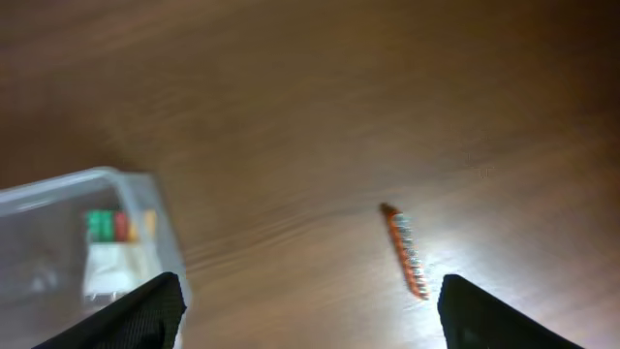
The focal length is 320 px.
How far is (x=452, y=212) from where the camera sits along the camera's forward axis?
402mm

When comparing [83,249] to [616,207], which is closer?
[83,249]

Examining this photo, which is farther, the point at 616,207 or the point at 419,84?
the point at 616,207

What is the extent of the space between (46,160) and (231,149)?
20.5 cm

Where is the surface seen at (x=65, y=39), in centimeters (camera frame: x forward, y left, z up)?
(34.4, 26.7, 14.8)

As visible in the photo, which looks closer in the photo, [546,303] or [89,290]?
[89,290]

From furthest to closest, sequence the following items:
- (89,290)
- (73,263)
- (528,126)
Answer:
(528,126)
(73,263)
(89,290)

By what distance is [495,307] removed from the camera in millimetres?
70

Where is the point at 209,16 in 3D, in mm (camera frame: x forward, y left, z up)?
(357, 111, 179)

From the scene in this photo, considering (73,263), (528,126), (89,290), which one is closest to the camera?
(89,290)

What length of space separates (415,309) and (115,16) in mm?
502

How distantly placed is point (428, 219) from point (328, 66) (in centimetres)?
22.8

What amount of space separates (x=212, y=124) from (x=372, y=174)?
20.0cm

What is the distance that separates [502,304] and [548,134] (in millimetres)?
440

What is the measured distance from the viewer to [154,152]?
361 millimetres

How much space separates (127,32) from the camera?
1.147 ft

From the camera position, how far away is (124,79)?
35.3cm

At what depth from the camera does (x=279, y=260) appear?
38.4 centimetres

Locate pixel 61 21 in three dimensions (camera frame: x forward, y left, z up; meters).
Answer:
(0.342, 0.270, 0.167)

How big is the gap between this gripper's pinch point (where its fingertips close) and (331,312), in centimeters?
33.3

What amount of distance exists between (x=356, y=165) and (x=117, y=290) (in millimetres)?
300

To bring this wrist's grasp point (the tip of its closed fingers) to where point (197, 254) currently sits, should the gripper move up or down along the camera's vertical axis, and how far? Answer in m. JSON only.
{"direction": "down", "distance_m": 0.062}

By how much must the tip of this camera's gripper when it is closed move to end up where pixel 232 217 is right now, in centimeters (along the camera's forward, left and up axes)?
(28.0, 8.8, -1.8)

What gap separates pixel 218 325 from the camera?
382 millimetres

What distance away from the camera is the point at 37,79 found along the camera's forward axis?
34.3cm

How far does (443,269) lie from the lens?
0.41 metres

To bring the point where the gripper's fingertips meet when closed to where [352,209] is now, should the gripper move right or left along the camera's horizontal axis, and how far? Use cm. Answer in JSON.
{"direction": "right", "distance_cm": 5.6}
